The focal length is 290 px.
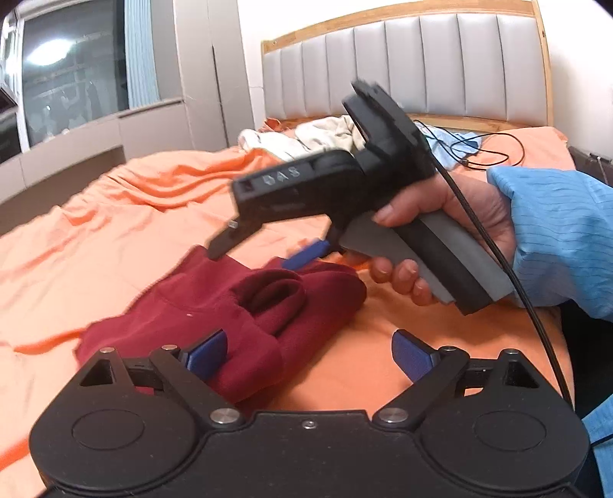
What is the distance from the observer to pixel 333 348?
0.201 metres

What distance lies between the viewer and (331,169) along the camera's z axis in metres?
0.168

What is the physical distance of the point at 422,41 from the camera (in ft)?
2.514

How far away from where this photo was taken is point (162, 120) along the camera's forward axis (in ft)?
4.751

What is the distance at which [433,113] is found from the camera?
0.895 meters

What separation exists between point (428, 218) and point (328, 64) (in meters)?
1.266

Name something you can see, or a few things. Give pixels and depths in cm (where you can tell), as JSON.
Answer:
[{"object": "padded headboard", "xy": [421, 66], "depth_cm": 82.4}, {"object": "blue sleeve", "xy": [555, 237]}, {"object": "dark red garment", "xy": [267, 306]}, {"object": "orange bedsheet", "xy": [115, 215], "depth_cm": 66.4}, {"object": "thin black cable", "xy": [489, 153]}]

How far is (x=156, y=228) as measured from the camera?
582mm

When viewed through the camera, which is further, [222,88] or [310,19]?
[222,88]

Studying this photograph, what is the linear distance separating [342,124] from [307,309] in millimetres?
695

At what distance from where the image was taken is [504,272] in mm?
155

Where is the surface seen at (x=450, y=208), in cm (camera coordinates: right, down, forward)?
(9.6, -3.7, 17.6)

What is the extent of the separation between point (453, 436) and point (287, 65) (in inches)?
62.93

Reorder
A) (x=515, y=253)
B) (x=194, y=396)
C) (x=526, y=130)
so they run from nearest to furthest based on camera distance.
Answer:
(x=194, y=396)
(x=515, y=253)
(x=526, y=130)

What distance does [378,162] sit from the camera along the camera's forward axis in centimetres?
17.3

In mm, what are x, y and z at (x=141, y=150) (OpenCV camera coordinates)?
(-1029, -687, 1417)

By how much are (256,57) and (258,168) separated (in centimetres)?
145.7

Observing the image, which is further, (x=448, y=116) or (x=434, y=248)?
(x=448, y=116)
